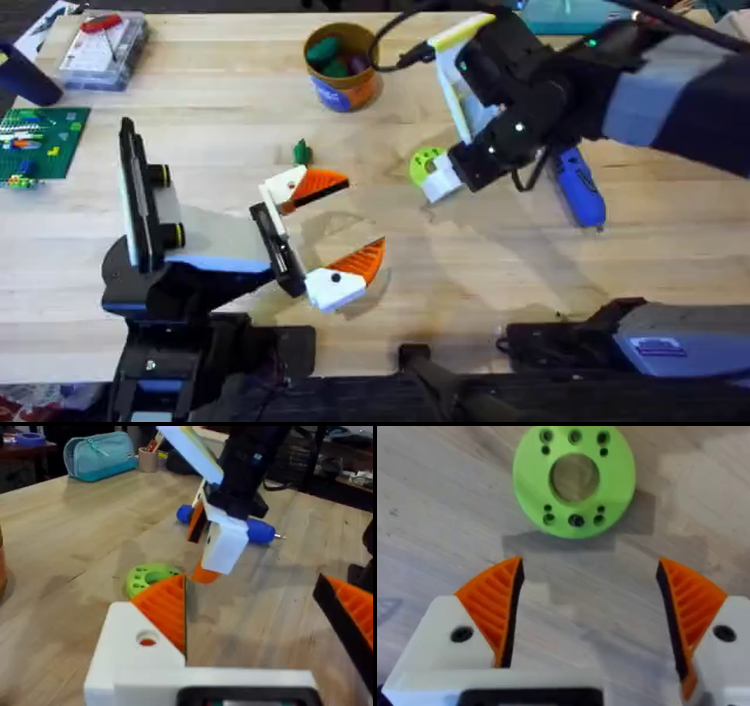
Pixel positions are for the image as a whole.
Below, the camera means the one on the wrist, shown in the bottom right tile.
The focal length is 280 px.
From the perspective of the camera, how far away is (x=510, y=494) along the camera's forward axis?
0.23 metres

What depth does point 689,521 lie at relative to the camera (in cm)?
24.1

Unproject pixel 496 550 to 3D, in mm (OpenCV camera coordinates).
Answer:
(-59, -14, 257)

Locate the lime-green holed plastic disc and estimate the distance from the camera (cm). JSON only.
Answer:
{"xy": [573, 479], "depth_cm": 22.7}

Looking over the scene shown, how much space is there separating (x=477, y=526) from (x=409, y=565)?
2.92 inches

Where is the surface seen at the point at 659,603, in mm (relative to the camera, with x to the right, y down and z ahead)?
(96, 38, 277)

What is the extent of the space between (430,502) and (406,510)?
0.02 m

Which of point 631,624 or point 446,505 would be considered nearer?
point 446,505

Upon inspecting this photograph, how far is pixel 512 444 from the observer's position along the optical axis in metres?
0.22

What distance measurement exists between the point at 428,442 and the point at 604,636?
233mm

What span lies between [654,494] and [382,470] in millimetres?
216

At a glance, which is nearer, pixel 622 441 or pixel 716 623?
pixel 716 623

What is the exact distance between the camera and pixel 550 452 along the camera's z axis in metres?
0.20

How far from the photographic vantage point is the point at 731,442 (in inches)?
8.39

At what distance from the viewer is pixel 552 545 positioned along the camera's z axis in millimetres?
254

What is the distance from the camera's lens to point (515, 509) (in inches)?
9.48

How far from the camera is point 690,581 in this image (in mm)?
138

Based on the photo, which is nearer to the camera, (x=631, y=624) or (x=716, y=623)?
(x=716, y=623)
